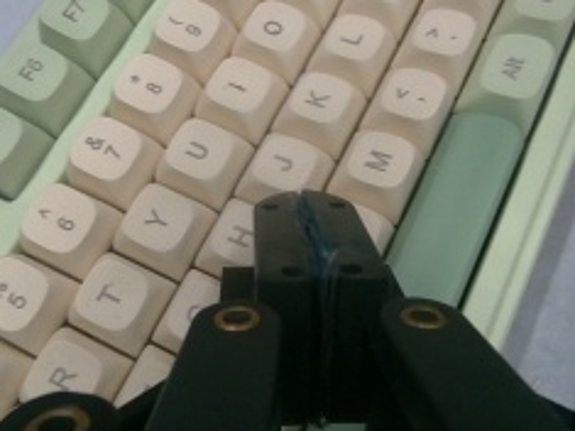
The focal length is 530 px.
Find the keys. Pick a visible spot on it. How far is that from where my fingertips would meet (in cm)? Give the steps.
Where the fingertips would meet: at (295, 249), depth ≈ 10.8 cm
Keys: at (121, 162), depth ≈ 11.9 cm
Ahead = object depth - fingertip depth = 11.9 - 10.8 = 1.1 cm
Right of the fingertips ≈ -3.9 cm
Down from the fingertips ≈ -2.0 cm
Straight-line distance = √(ahead² + right² + down²) = √(1.1² + (-3.9)² + (-2.0)²) = 4.5 cm
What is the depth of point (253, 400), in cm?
6.2
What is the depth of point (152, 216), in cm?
11.6
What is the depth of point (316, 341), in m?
0.085
